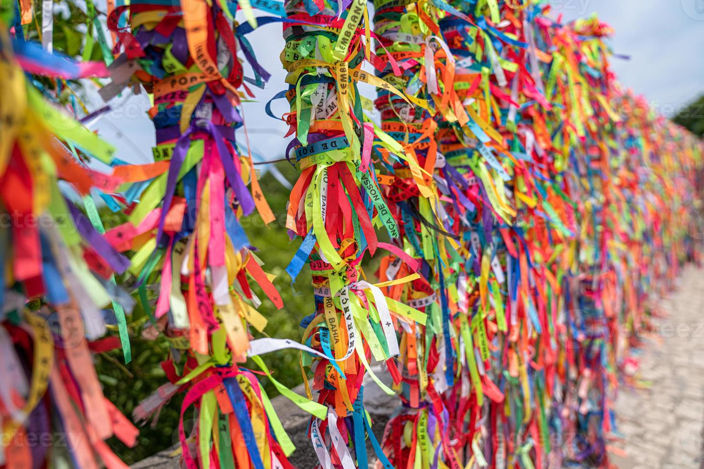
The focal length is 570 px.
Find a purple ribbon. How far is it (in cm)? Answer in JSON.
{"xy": [97, 240], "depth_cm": 45.3}
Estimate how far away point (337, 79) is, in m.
0.620
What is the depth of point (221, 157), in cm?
52.9
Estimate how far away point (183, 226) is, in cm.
52.3
